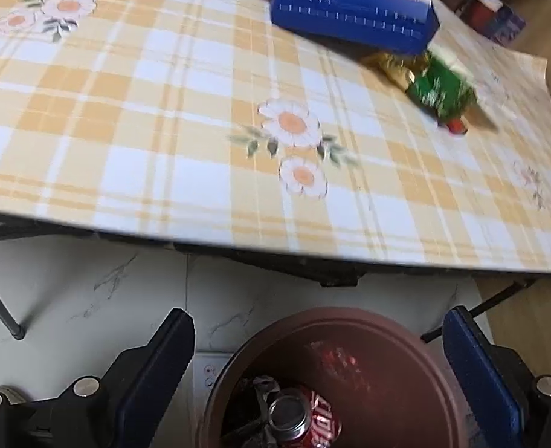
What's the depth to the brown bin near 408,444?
about 14.0 in

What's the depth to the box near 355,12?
about 9.3 in

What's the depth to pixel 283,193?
about 6.9 in

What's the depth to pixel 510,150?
about 13.1 in

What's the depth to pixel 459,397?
about 12.7 in

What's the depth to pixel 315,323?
about 13.1 in

